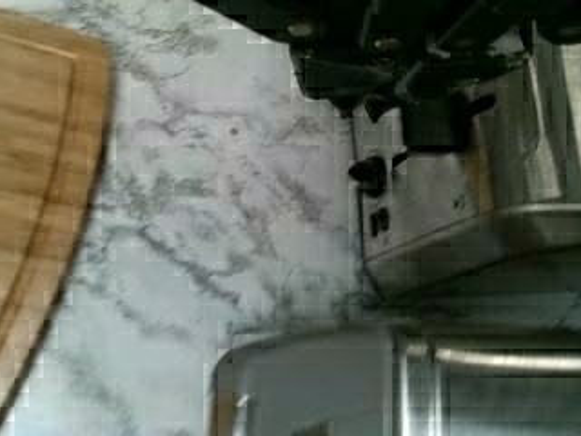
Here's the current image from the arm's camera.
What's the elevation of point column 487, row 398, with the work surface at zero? 20.8cm.
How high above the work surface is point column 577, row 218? 17.7cm.
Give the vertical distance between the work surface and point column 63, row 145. 1.7cm.
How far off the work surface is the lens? 39.0cm.
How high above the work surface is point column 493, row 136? 16.1cm.
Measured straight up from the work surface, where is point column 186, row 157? 0.0cm.
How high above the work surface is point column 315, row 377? 21.8cm.
